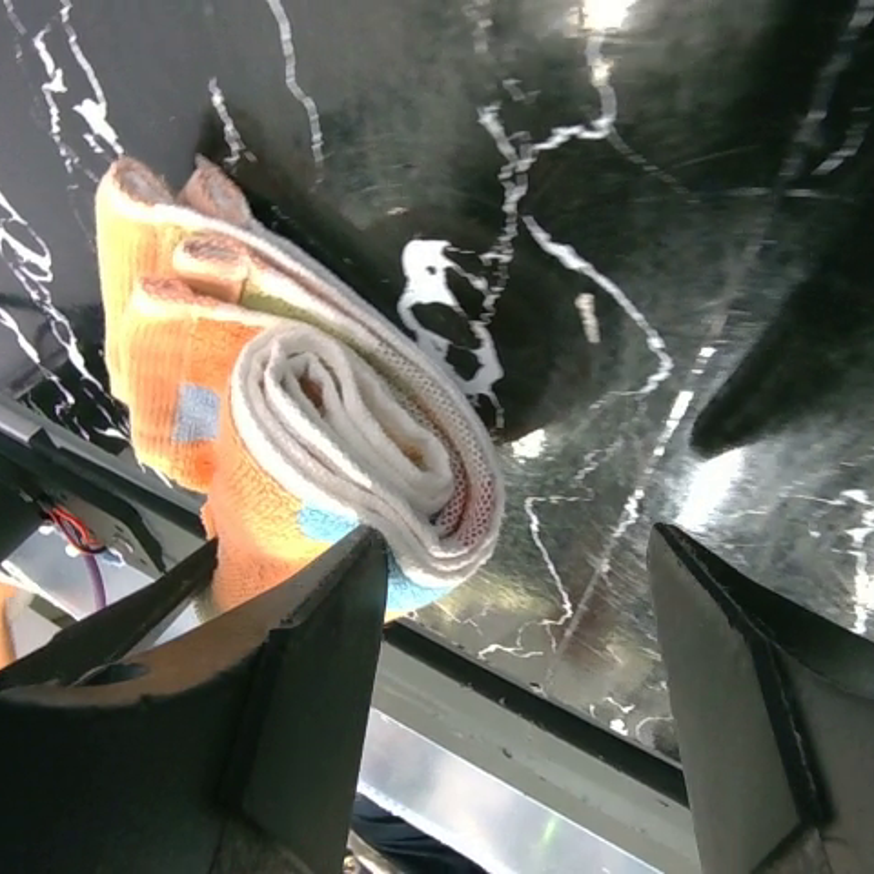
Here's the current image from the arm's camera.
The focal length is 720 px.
required lateral move for the towel near (277, 399): Left
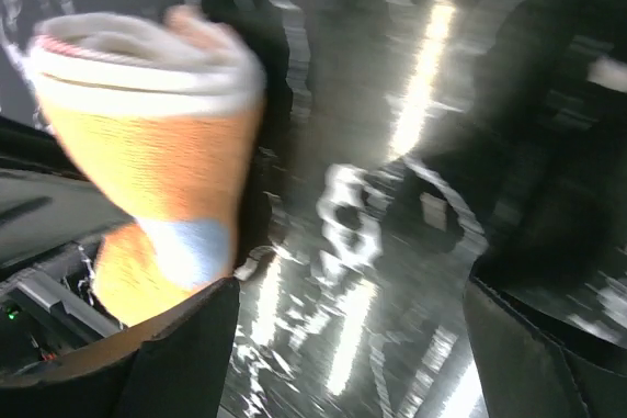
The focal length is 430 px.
required lateral move for the towel near (151, 106): Left
